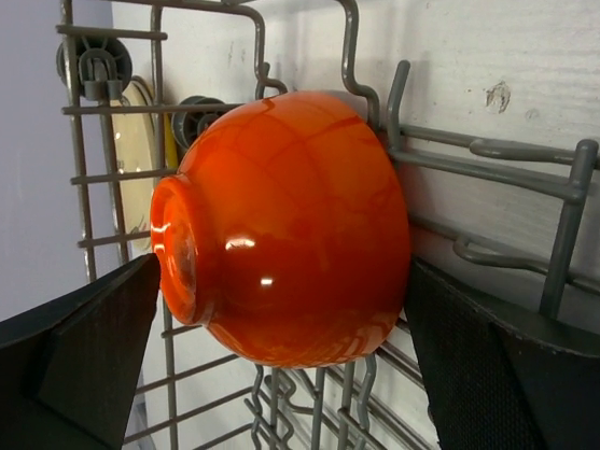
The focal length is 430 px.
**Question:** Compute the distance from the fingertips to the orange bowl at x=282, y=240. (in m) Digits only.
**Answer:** 0.036

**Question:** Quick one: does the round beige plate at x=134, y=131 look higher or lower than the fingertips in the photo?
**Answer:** higher

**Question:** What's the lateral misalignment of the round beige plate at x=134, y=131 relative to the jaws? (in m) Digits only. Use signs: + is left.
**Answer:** 0.133

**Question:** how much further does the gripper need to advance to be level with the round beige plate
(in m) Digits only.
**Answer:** 0.214

